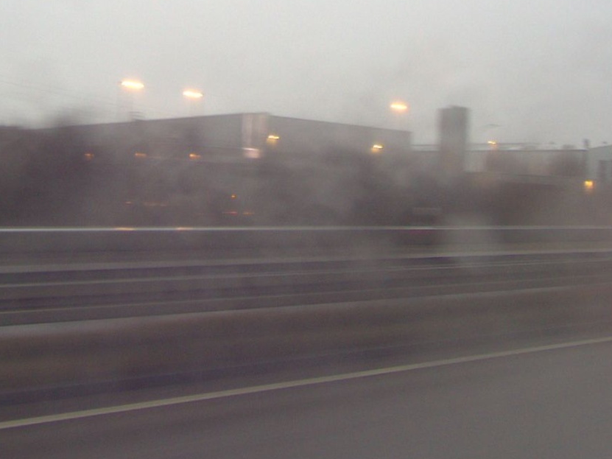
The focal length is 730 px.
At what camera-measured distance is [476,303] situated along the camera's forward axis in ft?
32.4

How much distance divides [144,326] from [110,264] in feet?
2.15

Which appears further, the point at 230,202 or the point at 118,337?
the point at 230,202

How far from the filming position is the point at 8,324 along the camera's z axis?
5.79 m

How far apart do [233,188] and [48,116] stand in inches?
293

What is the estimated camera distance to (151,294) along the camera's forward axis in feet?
20.6

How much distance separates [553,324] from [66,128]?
52.9ft

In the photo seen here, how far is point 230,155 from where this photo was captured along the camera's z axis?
27.8 meters

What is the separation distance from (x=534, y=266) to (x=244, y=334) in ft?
15.4

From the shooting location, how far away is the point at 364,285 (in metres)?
7.99

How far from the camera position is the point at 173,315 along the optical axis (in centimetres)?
774

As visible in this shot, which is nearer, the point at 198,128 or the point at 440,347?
the point at 440,347

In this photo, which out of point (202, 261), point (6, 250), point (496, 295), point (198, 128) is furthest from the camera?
point (198, 128)

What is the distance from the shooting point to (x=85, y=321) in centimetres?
706

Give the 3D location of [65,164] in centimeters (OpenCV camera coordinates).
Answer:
(-705, -183, 2047)

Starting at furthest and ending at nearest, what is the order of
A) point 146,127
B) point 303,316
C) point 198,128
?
point 198,128 → point 146,127 → point 303,316

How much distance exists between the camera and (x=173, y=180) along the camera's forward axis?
23.3 m

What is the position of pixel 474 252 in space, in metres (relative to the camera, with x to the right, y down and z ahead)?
(2.21, 0.28, 10.35)

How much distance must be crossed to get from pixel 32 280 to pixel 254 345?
2161 mm

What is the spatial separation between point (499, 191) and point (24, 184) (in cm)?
2217

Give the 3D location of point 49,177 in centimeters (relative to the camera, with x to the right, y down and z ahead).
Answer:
(-750, -143, 2039)

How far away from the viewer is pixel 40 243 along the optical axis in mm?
5657

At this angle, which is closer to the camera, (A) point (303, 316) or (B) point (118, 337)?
(B) point (118, 337)
